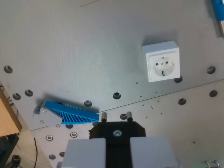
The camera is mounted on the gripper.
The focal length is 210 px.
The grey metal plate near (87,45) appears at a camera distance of 42.7 cm.
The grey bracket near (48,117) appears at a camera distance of 45.2 cm.
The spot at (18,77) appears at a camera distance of 45.6 cm.
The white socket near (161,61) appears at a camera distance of 41.2 cm.
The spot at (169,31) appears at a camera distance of 41.8 cm.
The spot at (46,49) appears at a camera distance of 42.9 cm.
